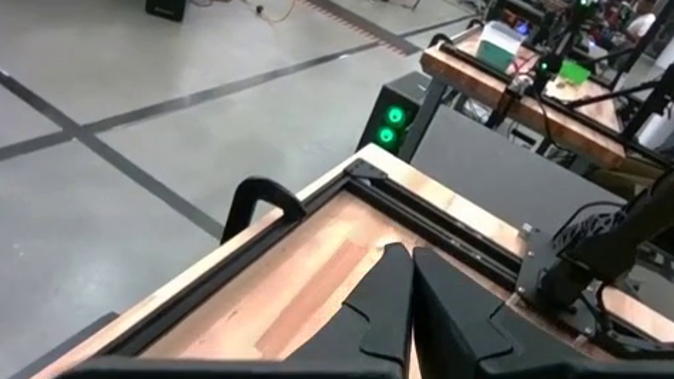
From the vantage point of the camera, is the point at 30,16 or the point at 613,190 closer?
the point at 613,190

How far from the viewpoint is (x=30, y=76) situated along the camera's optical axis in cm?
227.4

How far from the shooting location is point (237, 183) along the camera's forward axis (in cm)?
211.3

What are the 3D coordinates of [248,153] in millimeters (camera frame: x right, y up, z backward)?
(-432, 180, -2326)

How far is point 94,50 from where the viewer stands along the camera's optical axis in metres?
2.656

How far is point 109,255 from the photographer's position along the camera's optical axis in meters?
1.608

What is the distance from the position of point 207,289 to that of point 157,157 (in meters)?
1.732

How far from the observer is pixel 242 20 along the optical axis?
12.136ft

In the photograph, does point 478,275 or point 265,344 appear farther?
point 478,275

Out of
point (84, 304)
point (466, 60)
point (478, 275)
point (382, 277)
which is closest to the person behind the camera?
point (382, 277)

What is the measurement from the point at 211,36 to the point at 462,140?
7.614ft

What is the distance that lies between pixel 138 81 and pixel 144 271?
132.5cm

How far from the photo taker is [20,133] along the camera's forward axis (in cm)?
194.7

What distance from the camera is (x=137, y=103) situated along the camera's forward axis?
236.8 centimetres

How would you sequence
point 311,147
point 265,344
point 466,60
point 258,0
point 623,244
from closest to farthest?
point 265,344
point 623,244
point 466,60
point 311,147
point 258,0

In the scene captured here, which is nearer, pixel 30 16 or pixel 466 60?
pixel 466 60

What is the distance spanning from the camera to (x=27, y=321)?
135.2 centimetres

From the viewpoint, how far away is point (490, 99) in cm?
156.2

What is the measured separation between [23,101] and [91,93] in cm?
29.1

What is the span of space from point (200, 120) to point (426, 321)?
8.137ft

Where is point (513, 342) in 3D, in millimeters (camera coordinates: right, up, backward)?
(24, -21, -60)

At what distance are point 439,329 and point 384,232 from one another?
61.7 cm

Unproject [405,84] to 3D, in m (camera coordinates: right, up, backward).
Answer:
(0.345, 0.523, -2.285)
